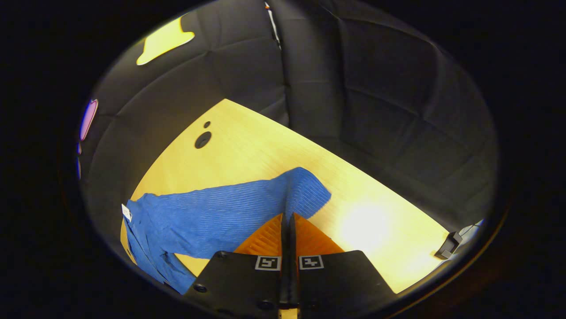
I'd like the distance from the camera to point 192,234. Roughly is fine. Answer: The camera is 18 cm from point 192,234.
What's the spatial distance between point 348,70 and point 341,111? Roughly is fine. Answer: My estimate is 23 cm.
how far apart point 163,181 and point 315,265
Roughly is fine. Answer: My estimate is 41 cm.
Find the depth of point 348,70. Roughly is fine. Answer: Around 38 cm.
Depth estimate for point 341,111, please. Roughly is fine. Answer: It's 57 cm away.
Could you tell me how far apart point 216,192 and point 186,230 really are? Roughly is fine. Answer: Just about 11 cm.
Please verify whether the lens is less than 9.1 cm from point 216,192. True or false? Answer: False
